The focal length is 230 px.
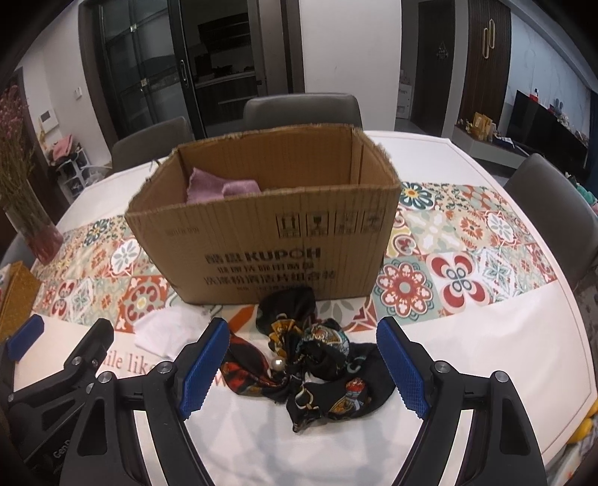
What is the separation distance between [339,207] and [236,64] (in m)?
3.779

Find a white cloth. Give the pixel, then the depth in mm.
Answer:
(165, 331), 249 mm

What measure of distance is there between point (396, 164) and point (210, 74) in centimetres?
365.9

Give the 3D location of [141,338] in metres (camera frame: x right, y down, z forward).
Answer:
(-0.215, 0.108, 0.240)

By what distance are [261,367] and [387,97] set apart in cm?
159.3

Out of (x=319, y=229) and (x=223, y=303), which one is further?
(x=223, y=303)

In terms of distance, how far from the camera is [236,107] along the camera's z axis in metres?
2.772

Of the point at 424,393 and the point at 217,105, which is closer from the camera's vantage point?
the point at 424,393

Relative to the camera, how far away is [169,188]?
23.5 cm

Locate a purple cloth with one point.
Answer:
(221, 187)

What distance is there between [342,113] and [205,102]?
10.353 feet

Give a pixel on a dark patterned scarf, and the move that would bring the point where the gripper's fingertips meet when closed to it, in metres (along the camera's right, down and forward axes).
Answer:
[318, 366], offset (0.013, 0.061, 0.061)

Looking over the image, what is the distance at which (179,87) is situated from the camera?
1104 millimetres

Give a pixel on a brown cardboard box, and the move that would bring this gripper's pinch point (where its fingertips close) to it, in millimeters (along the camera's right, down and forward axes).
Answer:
(269, 243), offset (-28, -48, 58)

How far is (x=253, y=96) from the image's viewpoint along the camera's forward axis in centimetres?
266.3

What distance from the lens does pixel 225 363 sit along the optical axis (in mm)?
219

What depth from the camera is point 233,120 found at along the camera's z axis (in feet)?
9.639

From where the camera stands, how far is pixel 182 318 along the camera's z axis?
0.263m

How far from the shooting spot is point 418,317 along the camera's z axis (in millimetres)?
248

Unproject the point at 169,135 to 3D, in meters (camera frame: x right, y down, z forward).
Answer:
(-0.455, -0.419, 0.609)

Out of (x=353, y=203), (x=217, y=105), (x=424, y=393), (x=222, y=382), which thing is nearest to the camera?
(x=424, y=393)
